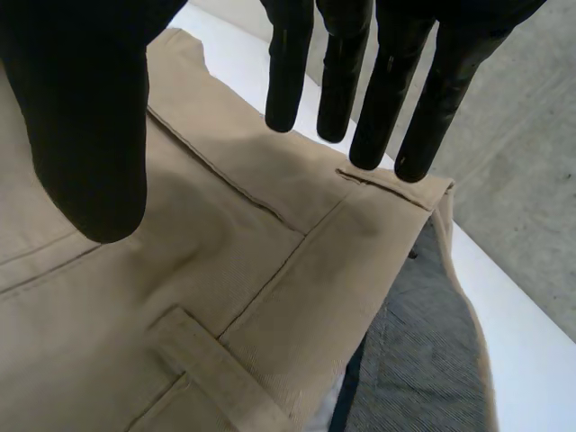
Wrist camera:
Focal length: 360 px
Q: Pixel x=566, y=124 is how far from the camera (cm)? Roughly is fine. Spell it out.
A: forty-eight centimetres
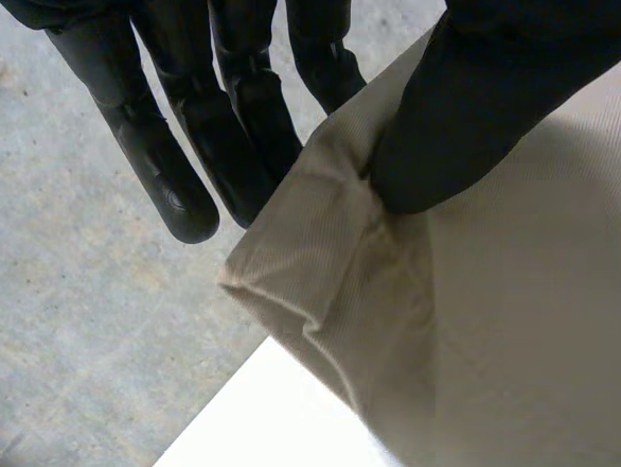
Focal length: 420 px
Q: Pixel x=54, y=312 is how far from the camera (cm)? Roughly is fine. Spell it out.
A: fifty-three centimetres
